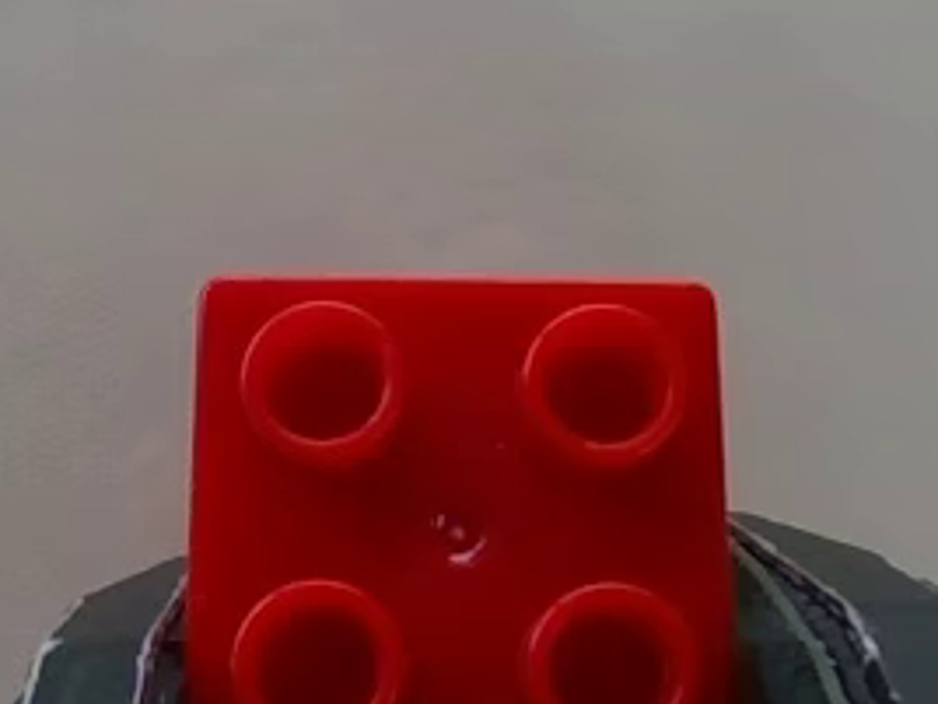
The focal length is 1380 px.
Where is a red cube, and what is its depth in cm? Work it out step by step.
Position in the image: (460, 597)
Edges: (190, 546), (726, 546)
Apparent span = 726 - 190 = 536 px
True span: about 3.1 cm
Distance = focal length * true span / apparent span = 1380 * 3.1 / 536 = 8.0 cm
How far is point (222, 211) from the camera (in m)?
0.123
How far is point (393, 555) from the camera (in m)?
0.080
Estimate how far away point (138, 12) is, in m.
0.128
